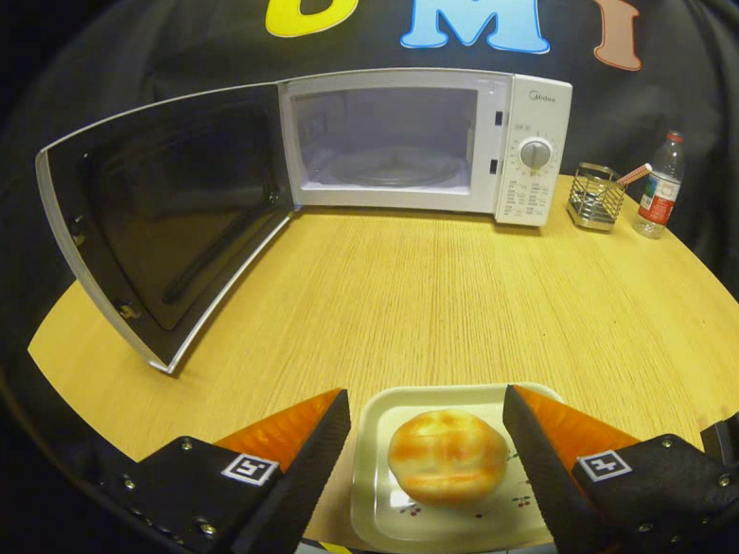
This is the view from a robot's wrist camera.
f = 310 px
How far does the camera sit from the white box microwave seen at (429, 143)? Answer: 40.4 cm
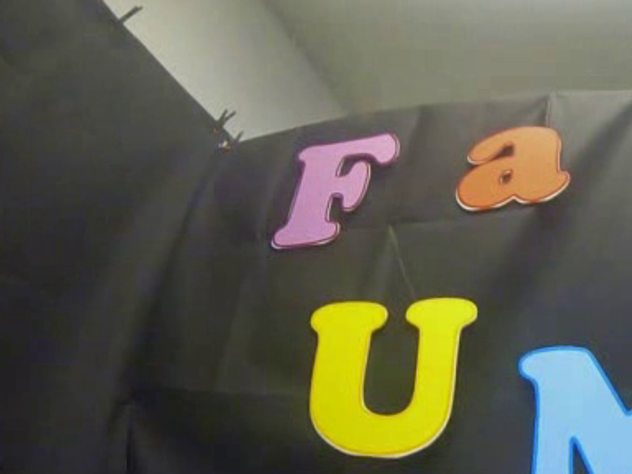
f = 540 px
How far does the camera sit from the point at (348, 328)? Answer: 98.3 cm
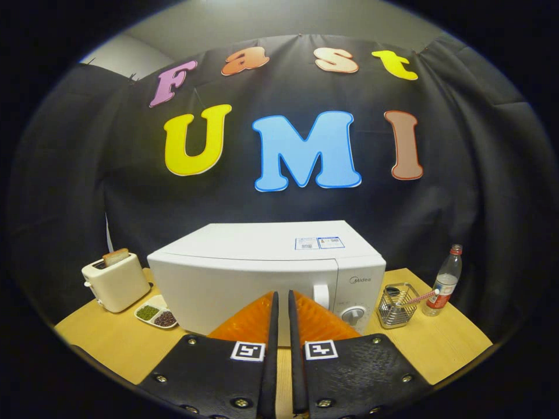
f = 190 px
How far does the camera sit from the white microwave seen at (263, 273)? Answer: 24.5 cm
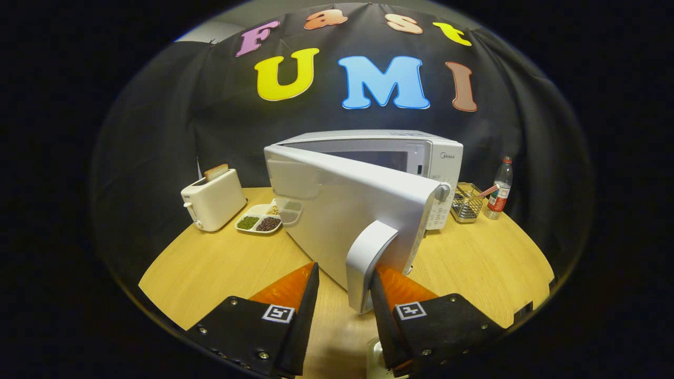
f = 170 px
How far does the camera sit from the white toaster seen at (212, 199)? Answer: 41.2 cm
